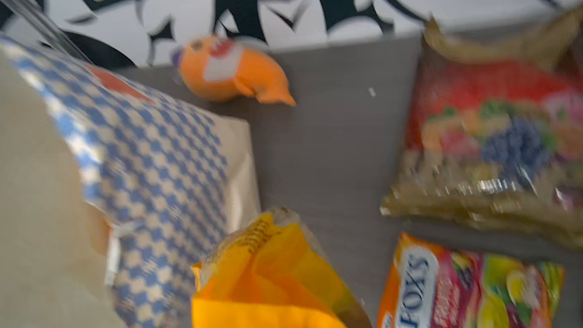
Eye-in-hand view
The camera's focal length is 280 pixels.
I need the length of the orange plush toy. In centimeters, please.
19 cm
